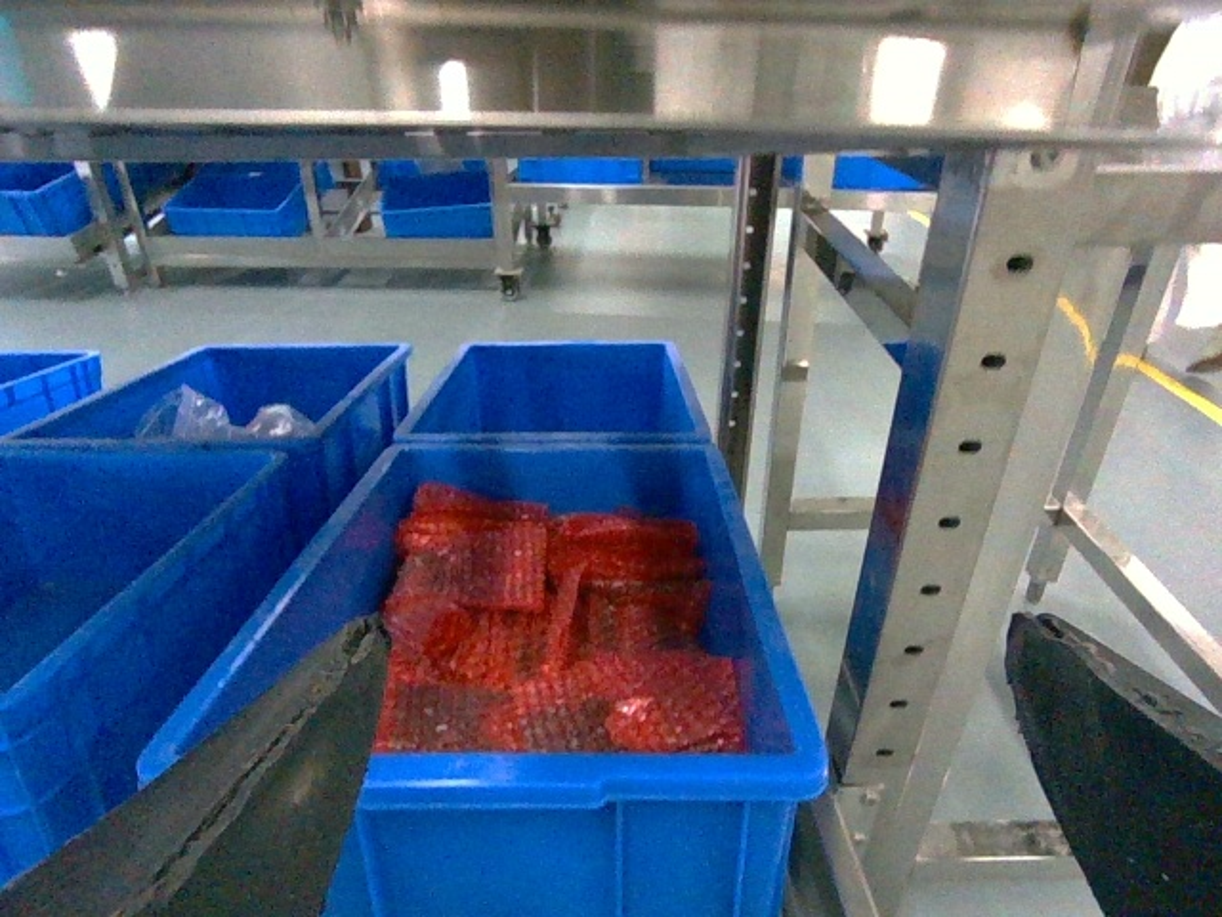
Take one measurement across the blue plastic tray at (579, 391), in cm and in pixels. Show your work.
Real size: about 34.4 cm
Edge pixels: (428, 391), (694, 391)
Size in pixels = 694 - 428 = 266 px
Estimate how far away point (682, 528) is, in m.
0.743
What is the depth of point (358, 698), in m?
0.089
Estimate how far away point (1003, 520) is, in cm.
45.6
